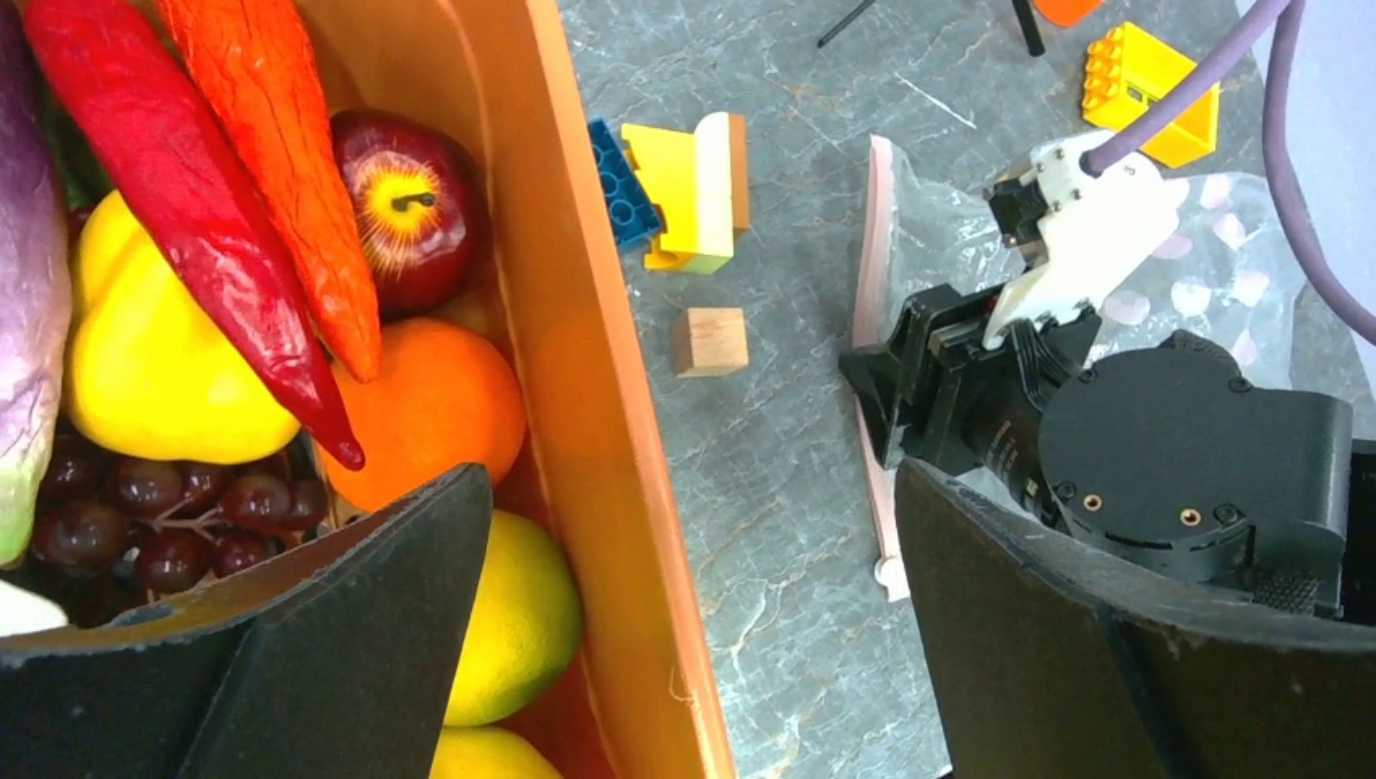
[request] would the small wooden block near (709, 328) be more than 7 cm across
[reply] No
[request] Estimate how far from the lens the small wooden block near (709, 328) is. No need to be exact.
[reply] Roughly 35 cm
